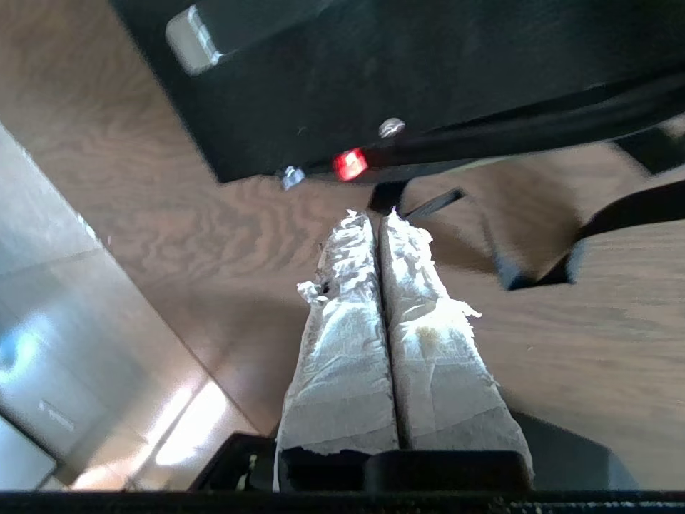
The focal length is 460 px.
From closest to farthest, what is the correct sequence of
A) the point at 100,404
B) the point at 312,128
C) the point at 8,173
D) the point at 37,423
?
the point at 312,128, the point at 8,173, the point at 100,404, the point at 37,423

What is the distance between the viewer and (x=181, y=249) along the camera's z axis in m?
0.632

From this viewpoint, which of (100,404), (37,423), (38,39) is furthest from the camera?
(37,423)

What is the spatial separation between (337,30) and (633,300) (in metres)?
0.351

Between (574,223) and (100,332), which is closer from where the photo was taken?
(574,223)

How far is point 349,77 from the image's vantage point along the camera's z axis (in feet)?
0.723

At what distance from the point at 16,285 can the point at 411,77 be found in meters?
1.067

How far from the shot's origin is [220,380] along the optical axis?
85.2 centimetres

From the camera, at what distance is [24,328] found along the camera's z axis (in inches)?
44.57

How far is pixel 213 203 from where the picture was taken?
0.545 m

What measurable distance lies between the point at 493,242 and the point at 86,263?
669 millimetres

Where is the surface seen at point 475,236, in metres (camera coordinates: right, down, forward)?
(0.122, -0.018, 0.426)

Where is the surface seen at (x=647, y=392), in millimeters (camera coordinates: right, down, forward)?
(307, 137, 462)

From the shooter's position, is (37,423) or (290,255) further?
(37,423)

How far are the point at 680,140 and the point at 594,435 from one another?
442mm

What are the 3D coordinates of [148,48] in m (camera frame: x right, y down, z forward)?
(-0.107, -0.115, 0.250)

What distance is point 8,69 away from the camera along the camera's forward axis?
1.788 feet

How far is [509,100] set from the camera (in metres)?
0.199

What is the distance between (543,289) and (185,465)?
123.5 centimetres

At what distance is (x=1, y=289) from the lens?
102.9cm

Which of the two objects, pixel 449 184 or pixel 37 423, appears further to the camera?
pixel 37 423

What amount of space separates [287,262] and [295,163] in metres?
0.299

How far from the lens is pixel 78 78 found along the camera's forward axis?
1.658 ft
